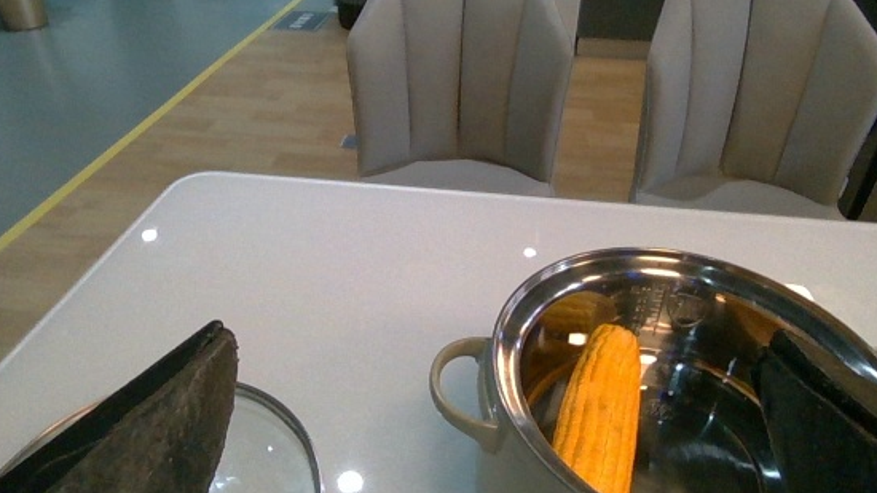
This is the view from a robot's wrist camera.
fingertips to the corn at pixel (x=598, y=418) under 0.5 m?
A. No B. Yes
B

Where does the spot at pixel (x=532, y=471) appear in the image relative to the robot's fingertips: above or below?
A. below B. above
A

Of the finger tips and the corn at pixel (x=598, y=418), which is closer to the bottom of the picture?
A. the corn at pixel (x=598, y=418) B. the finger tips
A

